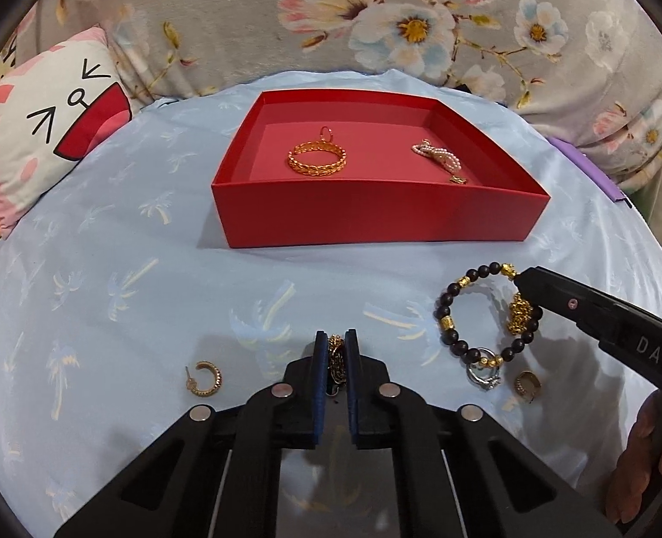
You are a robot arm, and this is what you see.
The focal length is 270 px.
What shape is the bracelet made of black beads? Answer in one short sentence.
It is a round loop.
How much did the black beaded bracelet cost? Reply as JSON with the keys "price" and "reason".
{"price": null, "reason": "The price can't be told from the photo."}
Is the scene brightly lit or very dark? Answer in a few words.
Brightly lit
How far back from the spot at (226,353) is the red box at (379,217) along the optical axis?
About 3.6 centimeters.
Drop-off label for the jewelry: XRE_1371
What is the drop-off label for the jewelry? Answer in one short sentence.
The drop-off label for the jewelry is XRE_1371.
